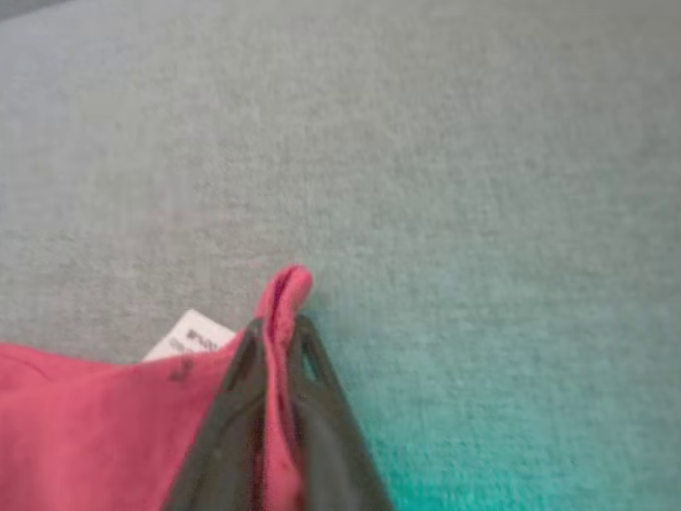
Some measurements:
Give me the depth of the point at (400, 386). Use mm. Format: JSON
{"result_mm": 101}

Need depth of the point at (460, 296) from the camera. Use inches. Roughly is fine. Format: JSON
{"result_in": 4}

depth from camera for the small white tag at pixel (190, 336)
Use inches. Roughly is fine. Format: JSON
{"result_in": 4}

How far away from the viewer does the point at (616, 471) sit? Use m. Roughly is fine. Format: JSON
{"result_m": 0.09}

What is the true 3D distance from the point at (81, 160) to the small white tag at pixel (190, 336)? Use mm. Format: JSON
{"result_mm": 86}

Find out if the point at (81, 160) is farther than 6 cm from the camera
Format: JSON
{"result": true}

